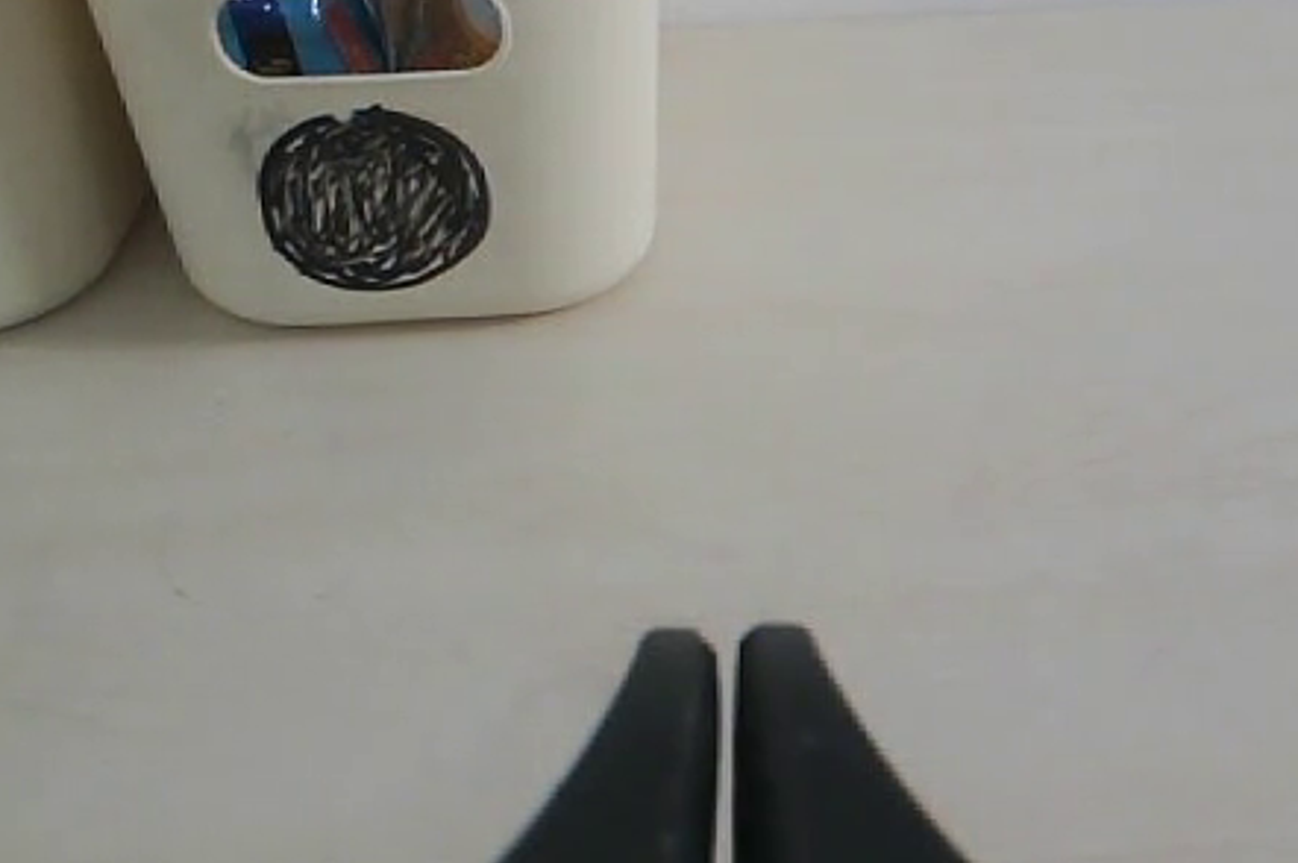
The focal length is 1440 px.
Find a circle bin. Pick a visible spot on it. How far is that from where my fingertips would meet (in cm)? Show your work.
Where the fingertips would meet: pixel (738, 724), depth ≈ 12.0 cm
Circle bin: pixel (535, 145), depth ≈ 43.4 cm
Forward = object depth − fingertip depth = 43.4 − 12.0 = 31.4 cm
Right of the fingertips ≈ -6.2 cm
Down from the fingertips ≈ -9.0 cm
Straight-line distance = √(forward² + right² + down²) = √(31.4² + (-6.2)² + (-9.0)²) = 33.2 cm
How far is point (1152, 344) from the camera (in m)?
0.462
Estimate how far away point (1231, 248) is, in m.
0.510
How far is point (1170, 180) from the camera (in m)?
0.550
